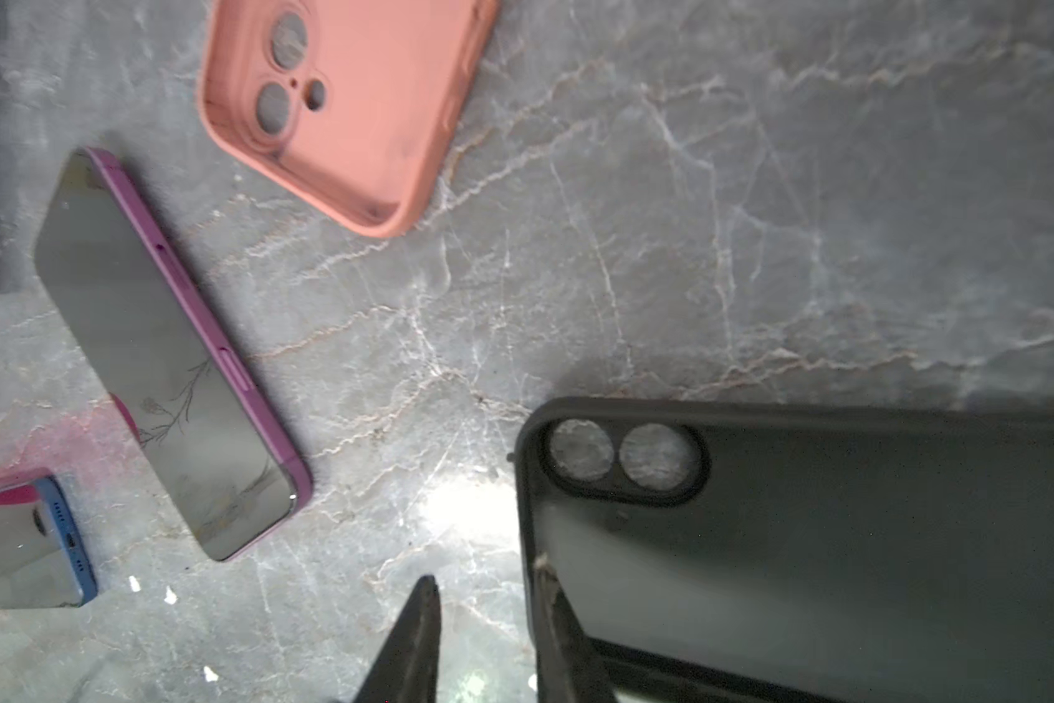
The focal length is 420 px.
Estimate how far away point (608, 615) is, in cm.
11.7
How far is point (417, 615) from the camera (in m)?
0.078
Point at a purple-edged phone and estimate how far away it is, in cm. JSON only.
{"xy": [168, 351], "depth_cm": 15.6}
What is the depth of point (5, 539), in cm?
24.9
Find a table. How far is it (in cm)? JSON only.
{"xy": [647, 226], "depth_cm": 9.5}
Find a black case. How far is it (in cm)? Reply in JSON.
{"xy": [809, 550], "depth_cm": 9.4}
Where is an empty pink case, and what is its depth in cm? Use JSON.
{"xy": [350, 111], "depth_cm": 11.5}
